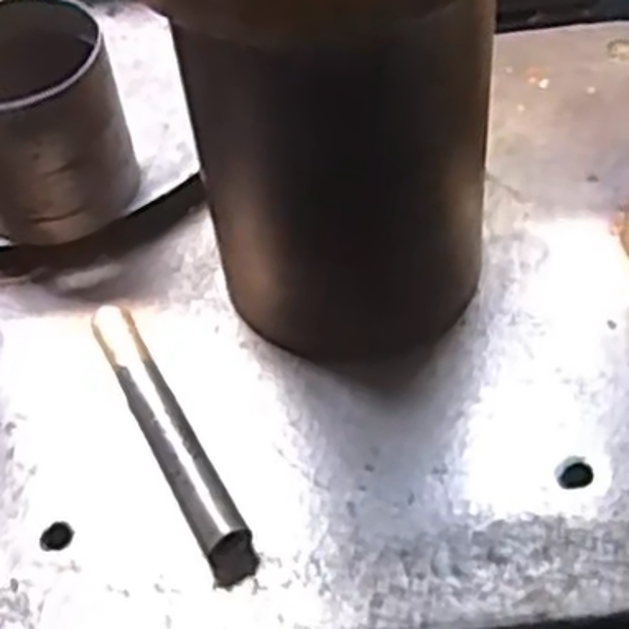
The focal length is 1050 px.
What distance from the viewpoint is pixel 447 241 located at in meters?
0.47

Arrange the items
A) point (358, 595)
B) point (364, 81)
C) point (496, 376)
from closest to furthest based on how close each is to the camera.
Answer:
point (364, 81)
point (358, 595)
point (496, 376)

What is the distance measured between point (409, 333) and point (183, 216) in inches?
5.77

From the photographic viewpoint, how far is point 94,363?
51.3cm

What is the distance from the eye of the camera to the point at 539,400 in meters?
0.48

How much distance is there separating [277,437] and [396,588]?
89mm

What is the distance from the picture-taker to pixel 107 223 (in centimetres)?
54.8

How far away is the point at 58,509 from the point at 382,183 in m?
0.20

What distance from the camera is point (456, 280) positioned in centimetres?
49.5

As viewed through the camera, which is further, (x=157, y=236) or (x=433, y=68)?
(x=157, y=236)

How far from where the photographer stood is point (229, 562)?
43.5 cm

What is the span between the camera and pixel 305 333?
0.49 m

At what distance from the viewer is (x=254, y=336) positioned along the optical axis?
1.681 ft

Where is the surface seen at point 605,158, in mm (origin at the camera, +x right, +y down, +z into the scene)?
(159, -85, 570)

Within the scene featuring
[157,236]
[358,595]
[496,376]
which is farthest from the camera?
[157,236]

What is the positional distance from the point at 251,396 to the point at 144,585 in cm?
9.9

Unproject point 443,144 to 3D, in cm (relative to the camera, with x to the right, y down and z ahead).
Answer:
(5.3, -7.0, 42.9)

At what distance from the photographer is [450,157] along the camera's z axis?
0.44 m

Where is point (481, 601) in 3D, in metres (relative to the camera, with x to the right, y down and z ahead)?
(0.066, 0.114, 0.419)

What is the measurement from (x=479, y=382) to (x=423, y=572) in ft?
0.32

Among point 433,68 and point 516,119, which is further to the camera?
point 516,119

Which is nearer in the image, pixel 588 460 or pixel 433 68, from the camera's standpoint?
pixel 433 68

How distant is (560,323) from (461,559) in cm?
13.3
